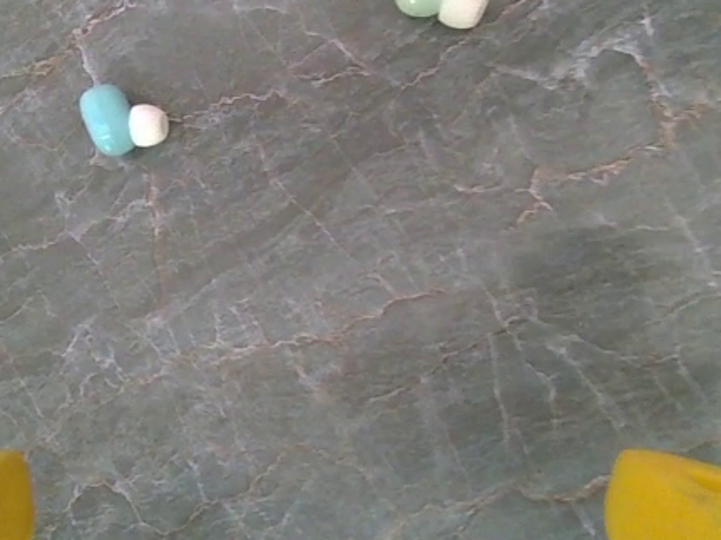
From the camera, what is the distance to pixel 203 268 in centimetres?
18.5

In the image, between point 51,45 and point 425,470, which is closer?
point 425,470

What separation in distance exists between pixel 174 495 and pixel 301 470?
1.60 inches

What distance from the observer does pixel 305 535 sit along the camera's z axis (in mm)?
175

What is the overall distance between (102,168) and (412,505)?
13.2 centimetres

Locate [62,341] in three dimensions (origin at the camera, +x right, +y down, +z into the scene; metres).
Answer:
(-0.093, 0.023, 0.200)

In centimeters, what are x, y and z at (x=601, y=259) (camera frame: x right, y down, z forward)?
(5.5, -0.2, 15.5)

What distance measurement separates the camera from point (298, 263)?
0.581 ft

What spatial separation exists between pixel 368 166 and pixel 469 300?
0.141ft

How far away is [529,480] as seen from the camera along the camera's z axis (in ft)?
0.523

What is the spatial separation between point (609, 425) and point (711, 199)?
55 millimetres

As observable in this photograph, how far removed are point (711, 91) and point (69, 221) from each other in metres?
0.179

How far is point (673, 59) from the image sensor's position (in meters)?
0.151

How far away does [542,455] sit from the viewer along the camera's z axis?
159 millimetres

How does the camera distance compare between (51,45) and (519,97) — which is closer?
(519,97)

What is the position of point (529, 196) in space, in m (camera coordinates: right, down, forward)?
(0.040, -0.018, 0.160)

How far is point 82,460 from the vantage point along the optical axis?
197 mm

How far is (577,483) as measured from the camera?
6.16 inches

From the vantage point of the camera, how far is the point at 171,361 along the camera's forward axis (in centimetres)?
18.8

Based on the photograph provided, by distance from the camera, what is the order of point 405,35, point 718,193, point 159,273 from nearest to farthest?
point 718,193, point 405,35, point 159,273

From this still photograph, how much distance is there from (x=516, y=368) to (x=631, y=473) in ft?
0.227

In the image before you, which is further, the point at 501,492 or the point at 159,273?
the point at 159,273

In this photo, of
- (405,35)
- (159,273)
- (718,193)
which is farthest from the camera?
(159,273)
